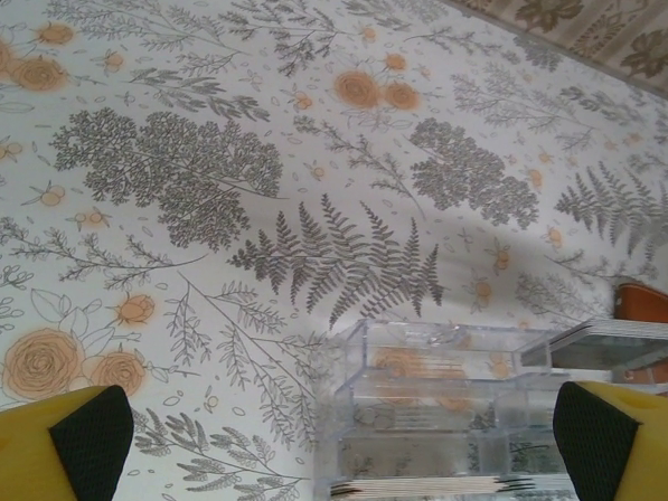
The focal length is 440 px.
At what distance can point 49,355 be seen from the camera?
249 mm

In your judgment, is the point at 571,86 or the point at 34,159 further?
the point at 571,86

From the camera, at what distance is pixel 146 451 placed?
0.803 feet

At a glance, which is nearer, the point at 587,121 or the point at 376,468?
the point at 376,468

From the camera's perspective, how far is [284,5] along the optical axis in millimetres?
390

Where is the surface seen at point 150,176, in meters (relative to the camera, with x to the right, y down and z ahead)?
(-0.128, -0.052, 0.301)

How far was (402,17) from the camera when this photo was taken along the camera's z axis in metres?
0.425

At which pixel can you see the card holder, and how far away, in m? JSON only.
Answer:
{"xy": [652, 304], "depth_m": 0.355}

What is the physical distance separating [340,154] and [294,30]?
130 mm

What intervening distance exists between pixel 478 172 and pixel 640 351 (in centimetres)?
19.8

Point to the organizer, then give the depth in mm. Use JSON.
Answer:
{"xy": [452, 417], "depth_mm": 297}

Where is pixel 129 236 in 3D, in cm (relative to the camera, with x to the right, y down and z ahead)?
(-13.4, -0.9, 28.4)

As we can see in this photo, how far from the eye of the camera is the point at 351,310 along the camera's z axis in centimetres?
30.5

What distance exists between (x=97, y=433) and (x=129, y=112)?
287 millimetres

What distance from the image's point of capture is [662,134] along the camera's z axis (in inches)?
18.40

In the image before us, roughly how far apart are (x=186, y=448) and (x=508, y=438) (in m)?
0.212

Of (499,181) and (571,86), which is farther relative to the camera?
(571,86)

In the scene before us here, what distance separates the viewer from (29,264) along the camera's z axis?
0.860 feet

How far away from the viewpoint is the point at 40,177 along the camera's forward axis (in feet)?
0.925
